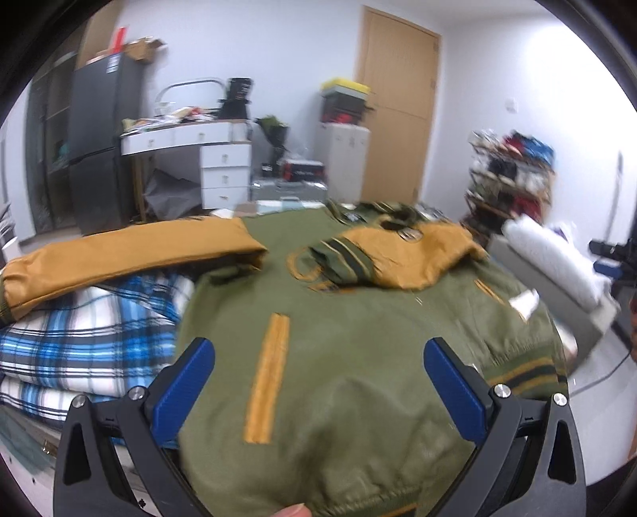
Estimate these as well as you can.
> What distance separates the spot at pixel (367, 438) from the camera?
5.3 in
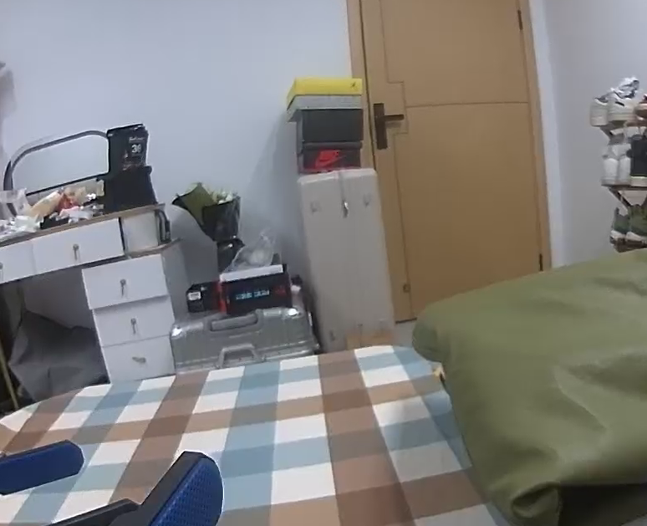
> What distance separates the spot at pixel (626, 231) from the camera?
54.0 in
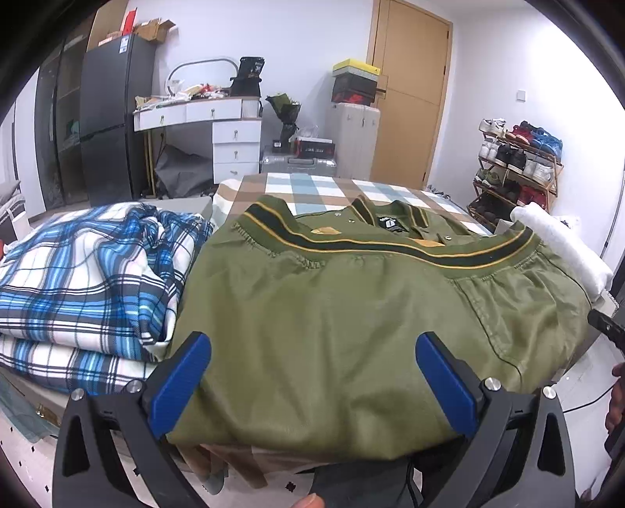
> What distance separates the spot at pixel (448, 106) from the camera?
68.1 in
